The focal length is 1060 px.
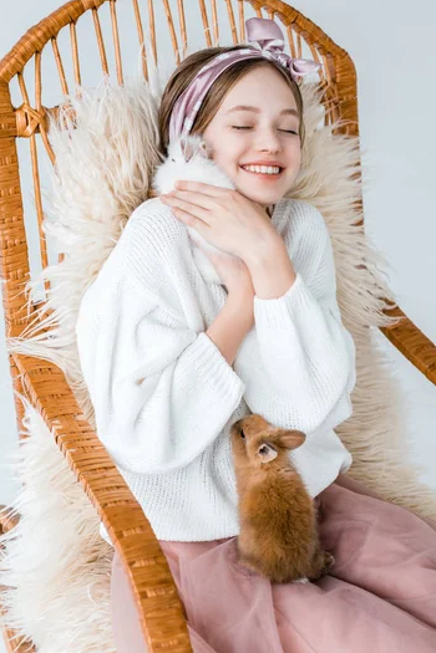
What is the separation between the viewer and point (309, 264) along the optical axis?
154 cm

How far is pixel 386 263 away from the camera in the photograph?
1730 millimetres

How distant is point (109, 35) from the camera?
2.06 meters

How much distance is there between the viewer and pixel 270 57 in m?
1.50

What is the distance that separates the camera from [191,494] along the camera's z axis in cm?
140

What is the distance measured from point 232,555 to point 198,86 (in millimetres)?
639

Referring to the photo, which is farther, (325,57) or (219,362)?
(325,57)

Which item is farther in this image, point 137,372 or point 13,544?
point 13,544

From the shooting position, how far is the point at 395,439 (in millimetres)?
1712

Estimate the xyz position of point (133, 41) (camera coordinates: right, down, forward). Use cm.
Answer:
(-16, -56, 206)

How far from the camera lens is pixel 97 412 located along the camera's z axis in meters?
1.36

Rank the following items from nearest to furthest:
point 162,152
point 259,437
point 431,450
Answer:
point 259,437 < point 162,152 < point 431,450

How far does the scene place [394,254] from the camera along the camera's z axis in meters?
2.31

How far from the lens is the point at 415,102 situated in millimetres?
2343

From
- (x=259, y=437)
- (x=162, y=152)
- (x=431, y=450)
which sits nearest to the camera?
(x=259, y=437)

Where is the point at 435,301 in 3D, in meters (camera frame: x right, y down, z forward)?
(0.48, -0.05, 2.32)

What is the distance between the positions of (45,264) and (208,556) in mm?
535

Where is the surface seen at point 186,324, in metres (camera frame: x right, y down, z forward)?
(-0.04, 0.00, 1.38)

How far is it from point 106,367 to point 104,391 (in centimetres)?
3

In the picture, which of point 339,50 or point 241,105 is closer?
point 241,105

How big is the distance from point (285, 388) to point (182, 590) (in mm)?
292

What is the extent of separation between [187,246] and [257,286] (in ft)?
0.39

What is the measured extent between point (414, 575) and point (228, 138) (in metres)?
0.62
